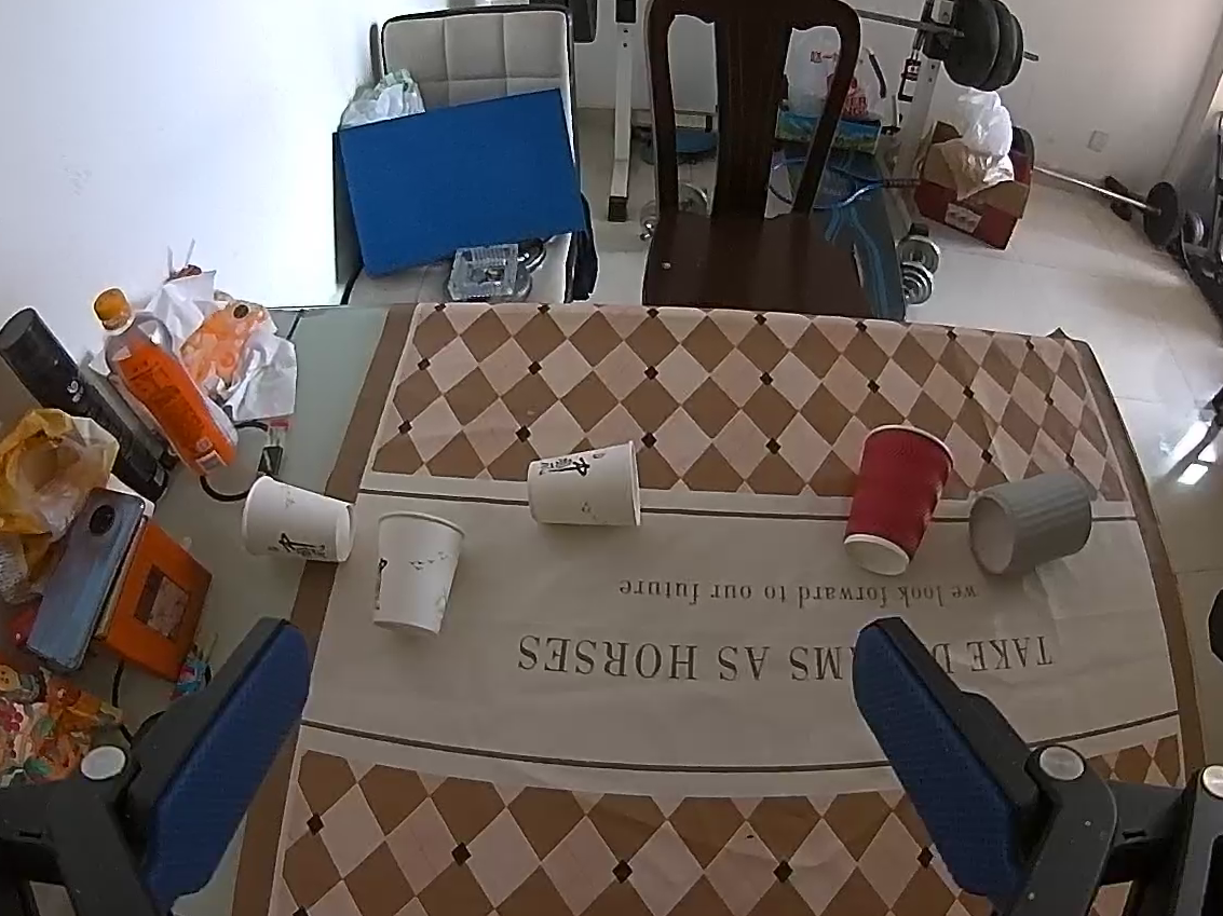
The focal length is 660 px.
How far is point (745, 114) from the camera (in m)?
1.167
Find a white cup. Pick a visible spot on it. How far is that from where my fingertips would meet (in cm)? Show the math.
Where the fingertips would meet: pixel (574, 600), depth ≈ 13.1 cm
White cup: pixel (419, 546), depth ≈ 50.5 cm
Ahead = object depth - fingertip depth = 50.5 - 13.1 = 37.4 cm
Right of the fingertips ≈ -12.2 cm
Down from the fingertips ≈ 5.9 cm
Straight-line distance = sqrt(ahead^2 + right^2 + down^2) = sqrt(37.4^2 + (-12.2)^2 + 5.9^2) = 39.8 cm
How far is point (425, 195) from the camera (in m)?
1.153
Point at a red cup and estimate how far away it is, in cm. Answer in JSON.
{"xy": [905, 463], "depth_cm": 51.3}
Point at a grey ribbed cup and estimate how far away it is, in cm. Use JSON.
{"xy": [1031, 522], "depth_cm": 46.7}
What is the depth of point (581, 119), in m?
2.259
